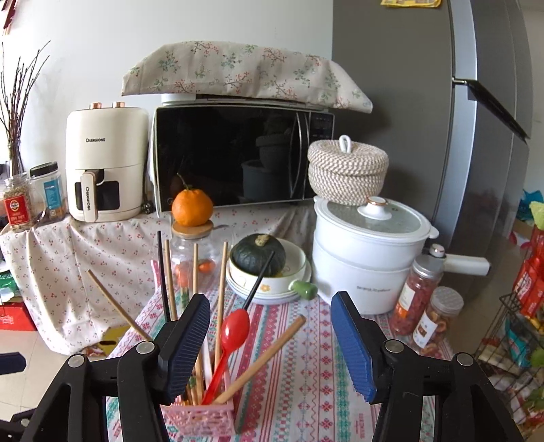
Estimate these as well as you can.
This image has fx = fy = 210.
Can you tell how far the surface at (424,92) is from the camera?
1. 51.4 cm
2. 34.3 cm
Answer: 1.
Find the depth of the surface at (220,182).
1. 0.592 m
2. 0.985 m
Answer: 1.
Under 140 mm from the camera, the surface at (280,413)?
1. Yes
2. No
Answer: 2.
